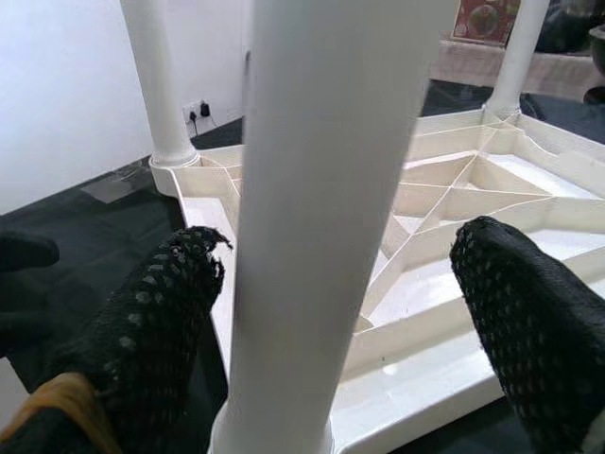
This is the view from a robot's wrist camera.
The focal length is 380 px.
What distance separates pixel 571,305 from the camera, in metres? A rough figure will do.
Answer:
Pixel 571,305 sits about 0.06 metres away.
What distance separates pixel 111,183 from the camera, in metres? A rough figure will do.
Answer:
Pixel 111,183 sits about 0.42 metres away.
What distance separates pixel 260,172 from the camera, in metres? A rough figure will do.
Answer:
Pixel 260,172 sits about 0.07 metres away.
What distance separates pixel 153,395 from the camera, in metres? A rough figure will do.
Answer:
Pixel 153,395 sits about 0.06 metres away.
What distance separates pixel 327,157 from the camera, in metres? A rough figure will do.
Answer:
Pixel 327,157 sits about 0.07 metres away.
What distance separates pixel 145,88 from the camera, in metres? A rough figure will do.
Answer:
Pixel 145,88 sits about 0.35 metres away.
